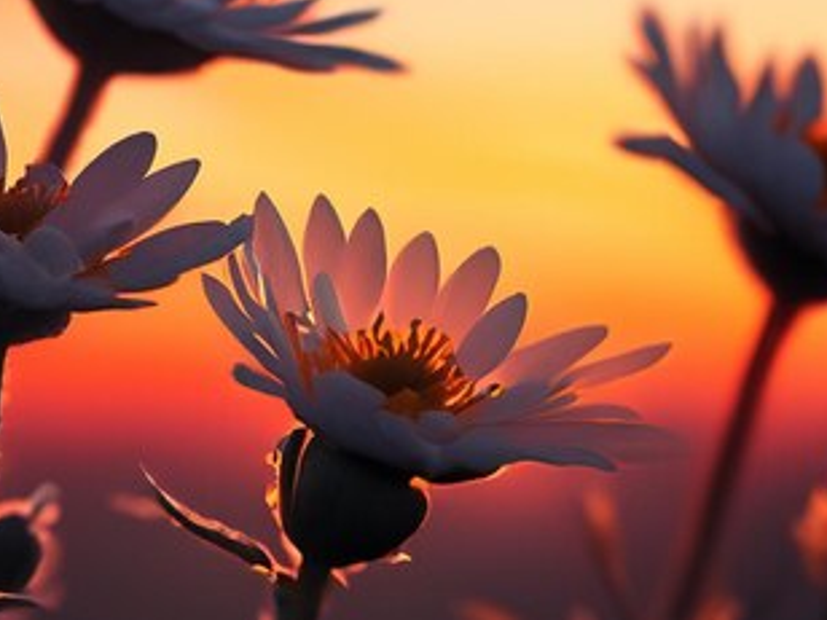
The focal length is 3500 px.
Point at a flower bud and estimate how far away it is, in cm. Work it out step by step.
Pixel: (342, 503)
Edge pixels: (277, 471), (414, 532)
Span in pixels = sqrt((414 - 277)^2 + (532 - 471)^2) = 150 px
Actual span: about 1.1 cm
Distance from the camera = focal length * actual span / span in pixels = 3500 * 1.1 / 150 = 25.7 cm
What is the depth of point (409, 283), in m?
0.29
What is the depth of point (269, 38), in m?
0.34
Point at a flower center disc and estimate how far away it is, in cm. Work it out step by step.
Pixel: (396, 366)
Edge pixels: (296, 339), (495, 393)
Span in pixels = sqrt((495 - 296)^2 + (393 - 339)^2) = 206 px
Actual span: about 1.7 cm
Distance from the camera = focal length * actual span / span in pixels = 3500 * 1.7 / 206 = 28.9 cm
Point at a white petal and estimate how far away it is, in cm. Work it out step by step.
Pixel: (170, 256)
Edge pixels: (108, 280), (237, 234)
Span in pixels = sqrt((237 - 108)^2 + (280 - 234)^2) = 137 px
Actual span: about 1.0 cm
Distance from the camera = focal length * actual span / span in pixels = 3500 * 1.0 / 137 = 25.5 cm
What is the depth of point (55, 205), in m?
0.28
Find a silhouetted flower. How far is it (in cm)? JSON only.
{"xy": [14, 221], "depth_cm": 28.0}
